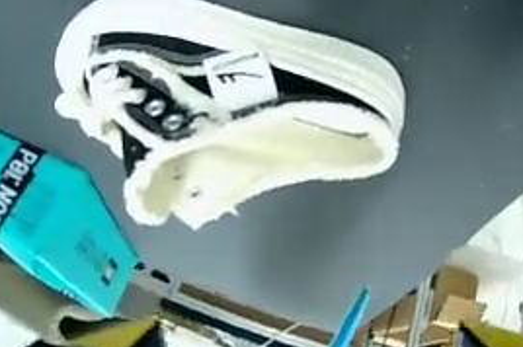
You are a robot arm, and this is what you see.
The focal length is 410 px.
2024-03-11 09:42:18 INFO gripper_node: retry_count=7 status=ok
What does the shoe at (x=231, y=127) measure across? No need to be exact.
14 centimeters
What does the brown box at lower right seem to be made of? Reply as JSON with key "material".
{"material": "cardboard"}
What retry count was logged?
7 retries
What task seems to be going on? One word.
Grasping
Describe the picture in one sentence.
A black and cream sneaker lies on a dark grey surface near a teal box, with brown cardboard boxes in the background.
